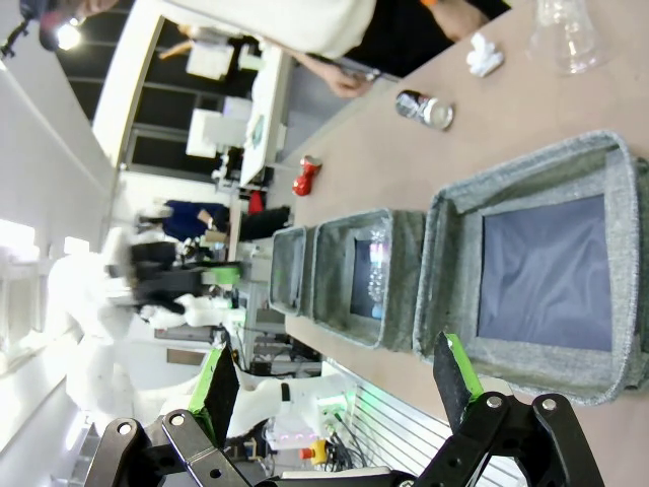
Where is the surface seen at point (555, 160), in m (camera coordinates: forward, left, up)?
(0.291, -0.218, 0.088)

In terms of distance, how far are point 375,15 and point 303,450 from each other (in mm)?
1221

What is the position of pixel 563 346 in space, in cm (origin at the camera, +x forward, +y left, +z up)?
(31.9, -25.0, -9.5)

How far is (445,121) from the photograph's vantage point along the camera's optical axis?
1.752 feet

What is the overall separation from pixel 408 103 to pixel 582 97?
0.31 metres

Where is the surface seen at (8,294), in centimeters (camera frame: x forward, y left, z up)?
(204.2, 233.7, -29.9)

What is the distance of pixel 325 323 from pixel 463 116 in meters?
0.49

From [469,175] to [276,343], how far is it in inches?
96.70

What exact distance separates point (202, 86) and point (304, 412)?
6283mm

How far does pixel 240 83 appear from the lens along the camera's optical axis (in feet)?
19.44

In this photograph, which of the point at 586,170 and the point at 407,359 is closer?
the point at 586,170

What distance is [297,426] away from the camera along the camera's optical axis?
1090mm

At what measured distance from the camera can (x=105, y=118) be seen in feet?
16.86

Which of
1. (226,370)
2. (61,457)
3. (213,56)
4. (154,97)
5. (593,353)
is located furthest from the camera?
(154,97)

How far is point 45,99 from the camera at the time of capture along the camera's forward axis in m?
2.29

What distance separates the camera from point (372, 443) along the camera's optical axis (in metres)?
0.88

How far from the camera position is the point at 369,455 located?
88.0cm

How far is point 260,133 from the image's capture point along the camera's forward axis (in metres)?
2.06

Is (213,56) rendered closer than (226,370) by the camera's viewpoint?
No

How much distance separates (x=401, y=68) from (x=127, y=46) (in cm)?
647.2

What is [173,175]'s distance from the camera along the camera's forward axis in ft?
18.95

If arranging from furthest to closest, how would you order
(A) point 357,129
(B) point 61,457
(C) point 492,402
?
(B) point 61,457, (A) point 357,129, (C) point 492,402

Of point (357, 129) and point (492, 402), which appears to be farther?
point (357, 129)
